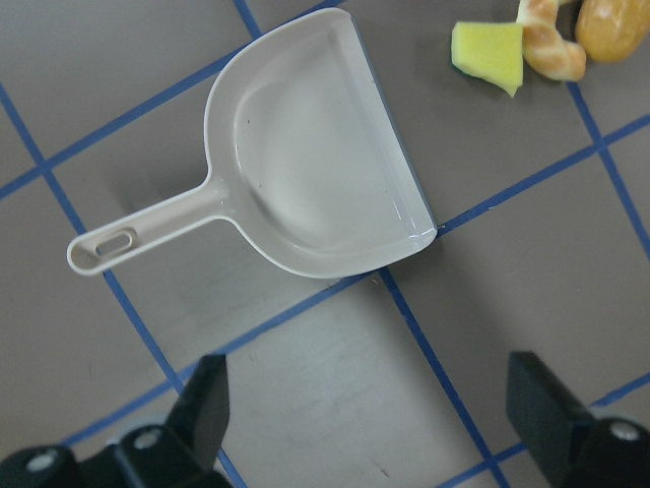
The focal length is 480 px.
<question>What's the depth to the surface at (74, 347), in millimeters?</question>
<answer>Close to 476 mm.</answer>
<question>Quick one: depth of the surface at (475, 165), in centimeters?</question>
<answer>45.3 cm or so.</answer>
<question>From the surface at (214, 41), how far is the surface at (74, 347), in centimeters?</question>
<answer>Roughly 33.0 cm.</answer>
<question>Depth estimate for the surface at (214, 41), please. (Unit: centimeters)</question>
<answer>43.8 cm or so.</answer>
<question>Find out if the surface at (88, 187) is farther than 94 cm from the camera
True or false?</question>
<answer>False.</answer>
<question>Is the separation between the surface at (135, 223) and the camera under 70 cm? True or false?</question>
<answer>True.</answer>
